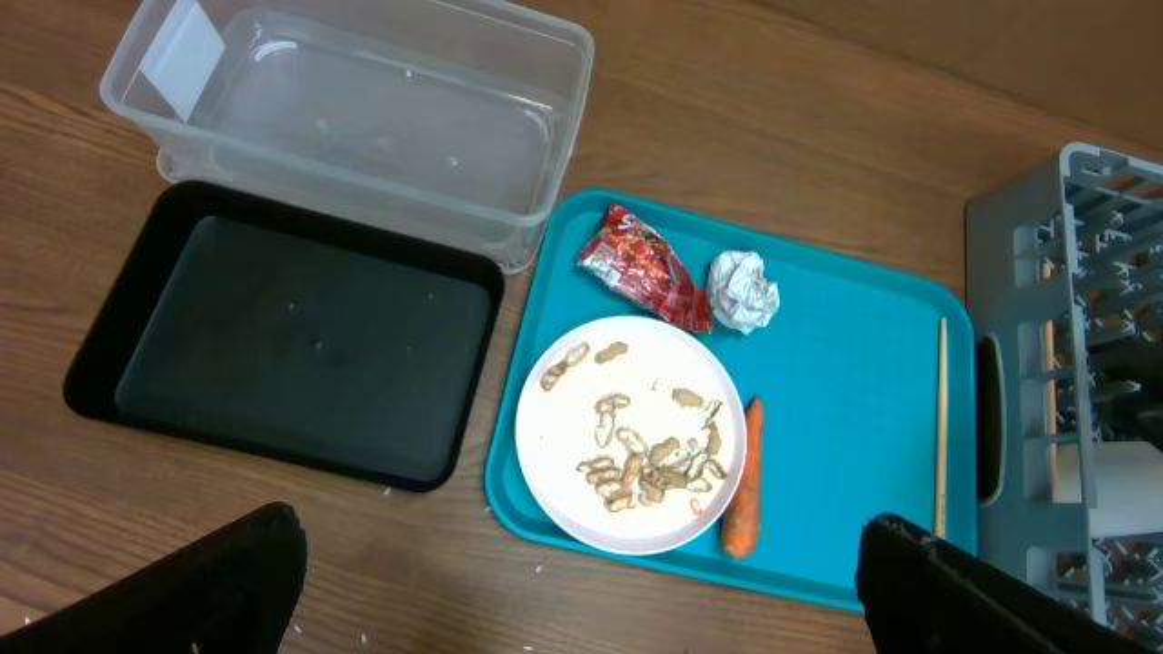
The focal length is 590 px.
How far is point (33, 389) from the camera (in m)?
0.42
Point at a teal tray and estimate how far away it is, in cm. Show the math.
Location: (838, 364)
Opposite edges: (515, 353), (974, 462)
Span in the image = sqrt((974 - 515)^2 + (462 - 353)^2) = 472 px
Physical span ≈ 41.4 cm
Distance = focal length * physical span / span in the image = 590 * 41.4 / 472 = 51.8 cm
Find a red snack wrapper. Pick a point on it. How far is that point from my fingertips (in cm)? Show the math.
Where the fingertips would meet: pixel (577, 537), depth ≈ 9.5 cm
Red snack wrapper: pixel (627, 255), depth ≈ 50.9 cm
Ahead = object depth - fingertip depth = 50.9 - 9.5 = 41.4 cm
Right of the fingertips ≈ 3.9 cm
Down from the fingertips ≈ -9.7 cm
Straight-line distance = sqrt(ahead^2 + right^2 + down^2) = sqrt(41.4^2 + 3.9^2 + (-9.7)^2) = 42.7 cm
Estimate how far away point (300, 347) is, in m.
0.46
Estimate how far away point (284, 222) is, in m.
0.47
